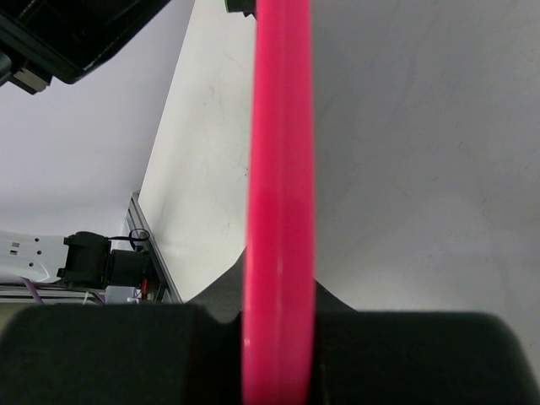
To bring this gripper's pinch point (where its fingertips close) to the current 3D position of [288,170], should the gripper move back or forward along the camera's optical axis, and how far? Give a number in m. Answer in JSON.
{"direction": "back", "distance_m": 0.093}

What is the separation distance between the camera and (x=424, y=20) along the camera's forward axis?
212 mm

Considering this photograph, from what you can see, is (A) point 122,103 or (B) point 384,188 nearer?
(B) point 384,188

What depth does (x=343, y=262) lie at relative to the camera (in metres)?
0.23

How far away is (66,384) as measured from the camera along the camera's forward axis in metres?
0.03

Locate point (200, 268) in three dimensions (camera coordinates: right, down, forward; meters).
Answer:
(-0.091, 0.080, 0.426)

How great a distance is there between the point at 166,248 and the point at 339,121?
39.5 centimetres

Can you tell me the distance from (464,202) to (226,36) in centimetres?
44.9

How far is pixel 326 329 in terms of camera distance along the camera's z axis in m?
0.03

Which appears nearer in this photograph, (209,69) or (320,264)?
(320,264)

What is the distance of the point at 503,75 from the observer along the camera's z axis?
0.549 feet

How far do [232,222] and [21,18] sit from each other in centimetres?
28.5

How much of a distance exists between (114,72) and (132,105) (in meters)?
0.08

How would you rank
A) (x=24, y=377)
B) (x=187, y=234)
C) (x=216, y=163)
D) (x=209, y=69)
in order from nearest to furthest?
(x=24, y=377), (x=216, y=163), (x=187, y=234), (x=209, y=69)

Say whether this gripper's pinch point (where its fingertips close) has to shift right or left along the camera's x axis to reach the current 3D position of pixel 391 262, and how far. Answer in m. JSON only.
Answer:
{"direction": "right", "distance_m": 0.075}

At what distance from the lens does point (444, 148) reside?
186mm

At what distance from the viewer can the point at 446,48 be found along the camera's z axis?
0.20m

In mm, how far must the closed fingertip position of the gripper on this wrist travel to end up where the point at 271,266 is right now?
98

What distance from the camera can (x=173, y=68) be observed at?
30.63 inches

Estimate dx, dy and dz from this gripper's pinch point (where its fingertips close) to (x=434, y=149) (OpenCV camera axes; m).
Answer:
(0.097, -0.051, 0.041)

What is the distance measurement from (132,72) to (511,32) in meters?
0.75

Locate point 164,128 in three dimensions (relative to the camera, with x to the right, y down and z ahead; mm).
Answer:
(-233, -171, 715)

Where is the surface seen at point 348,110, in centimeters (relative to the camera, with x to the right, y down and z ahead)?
(6.1, -7.5, 25.4)

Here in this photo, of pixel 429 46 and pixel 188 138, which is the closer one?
pixel 429 46

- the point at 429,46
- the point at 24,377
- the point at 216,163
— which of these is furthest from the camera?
the point at 216,163

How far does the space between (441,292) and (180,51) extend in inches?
28.79

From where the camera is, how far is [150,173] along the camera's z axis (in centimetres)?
74.4
